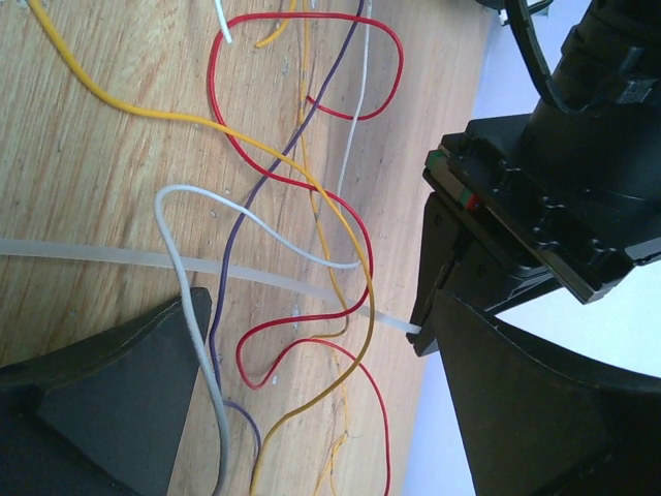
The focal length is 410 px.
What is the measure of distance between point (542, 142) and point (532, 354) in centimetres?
9.0

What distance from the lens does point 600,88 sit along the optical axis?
0.119 meters

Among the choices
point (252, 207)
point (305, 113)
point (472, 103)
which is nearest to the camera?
point (252, 207)

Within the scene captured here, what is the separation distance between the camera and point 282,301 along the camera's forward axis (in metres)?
0.212

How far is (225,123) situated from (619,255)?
5.49 inches

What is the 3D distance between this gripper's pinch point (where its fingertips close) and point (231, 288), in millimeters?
44

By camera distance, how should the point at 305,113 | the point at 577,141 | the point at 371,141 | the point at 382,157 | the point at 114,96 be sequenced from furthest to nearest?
the point at 382,157
the point at 371,141
the point at 305,113
the point at 577,141
the point at 114,96

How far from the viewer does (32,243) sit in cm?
9.9

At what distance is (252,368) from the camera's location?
19.8cm

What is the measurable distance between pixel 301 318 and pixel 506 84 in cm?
57.5

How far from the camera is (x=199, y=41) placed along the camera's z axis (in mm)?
134

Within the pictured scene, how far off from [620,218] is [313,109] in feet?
0.458

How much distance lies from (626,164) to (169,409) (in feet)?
0.515

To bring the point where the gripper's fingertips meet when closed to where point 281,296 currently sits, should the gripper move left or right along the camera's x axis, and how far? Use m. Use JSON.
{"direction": "left", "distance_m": 0.021}

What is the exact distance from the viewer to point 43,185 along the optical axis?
99 millimetres

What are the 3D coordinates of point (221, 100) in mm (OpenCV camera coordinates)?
(-41, -55, 147)

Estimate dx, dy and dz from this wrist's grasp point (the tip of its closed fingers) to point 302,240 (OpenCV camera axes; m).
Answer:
(-0.011, -0.024, 0.071)

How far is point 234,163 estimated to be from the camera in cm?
16.0

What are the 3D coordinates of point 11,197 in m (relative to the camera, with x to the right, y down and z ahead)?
(-0.075, -0.012, 0.093)

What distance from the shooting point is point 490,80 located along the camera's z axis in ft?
2.072

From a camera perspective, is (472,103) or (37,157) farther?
(472,103)

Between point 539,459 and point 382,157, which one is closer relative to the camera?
point 539,459

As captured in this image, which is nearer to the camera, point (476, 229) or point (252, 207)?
point (476, 229)

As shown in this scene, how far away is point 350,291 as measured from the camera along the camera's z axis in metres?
0.297

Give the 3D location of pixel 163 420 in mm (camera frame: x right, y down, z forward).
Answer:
(-46, 46, 110)

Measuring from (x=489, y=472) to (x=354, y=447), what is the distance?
30.3 centimetres

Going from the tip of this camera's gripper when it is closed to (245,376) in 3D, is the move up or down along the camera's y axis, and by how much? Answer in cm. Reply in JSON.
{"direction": "down", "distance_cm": 4.1}
